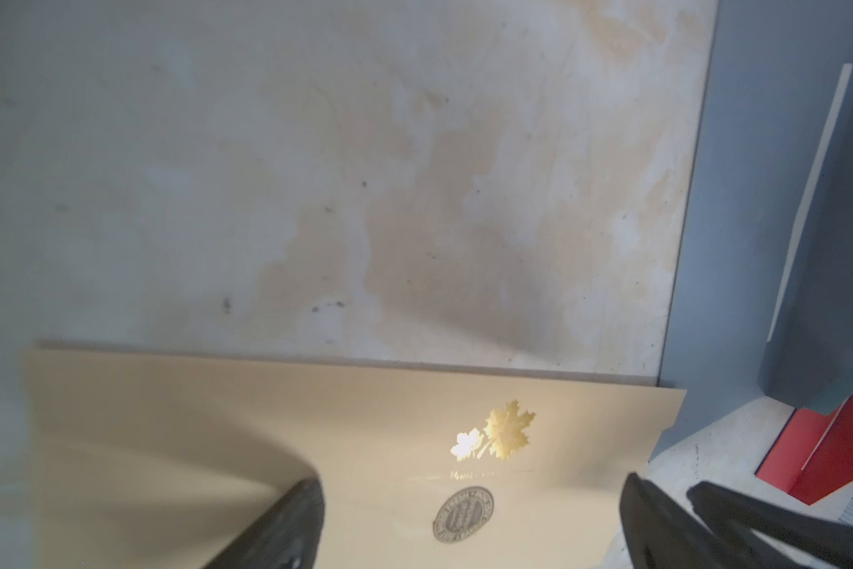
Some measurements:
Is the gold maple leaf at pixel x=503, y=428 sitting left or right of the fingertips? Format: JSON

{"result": "right"}

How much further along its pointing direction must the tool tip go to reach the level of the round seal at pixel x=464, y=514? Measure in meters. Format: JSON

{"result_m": 0.016}

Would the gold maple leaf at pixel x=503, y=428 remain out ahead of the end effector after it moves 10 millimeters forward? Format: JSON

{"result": true}

